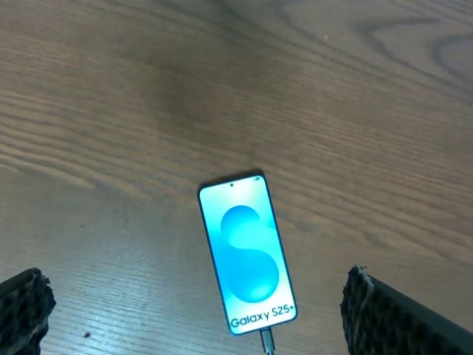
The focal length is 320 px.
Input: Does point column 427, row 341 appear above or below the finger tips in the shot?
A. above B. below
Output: B. below
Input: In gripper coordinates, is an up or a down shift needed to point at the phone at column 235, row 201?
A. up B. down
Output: B. down
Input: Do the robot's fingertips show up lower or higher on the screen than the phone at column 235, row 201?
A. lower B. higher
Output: A. lower
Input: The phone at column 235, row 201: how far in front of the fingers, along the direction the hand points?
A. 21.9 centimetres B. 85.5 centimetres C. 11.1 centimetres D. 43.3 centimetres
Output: A. 21.9 centimetres
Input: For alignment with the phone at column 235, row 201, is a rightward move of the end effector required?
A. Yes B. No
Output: A. Yes
